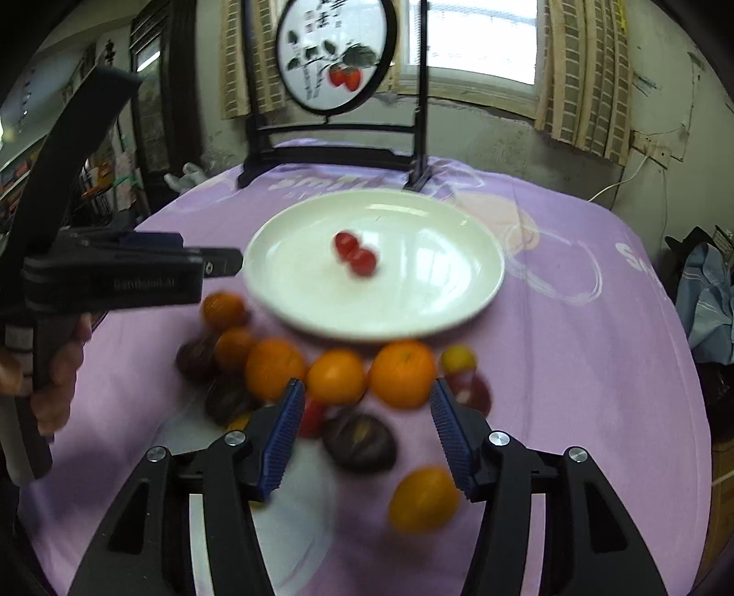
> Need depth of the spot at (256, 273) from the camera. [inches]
9.7 in.
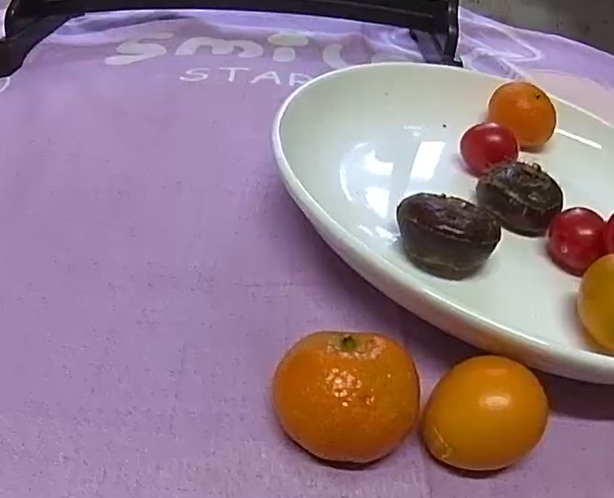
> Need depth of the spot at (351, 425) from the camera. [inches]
5.8 in.
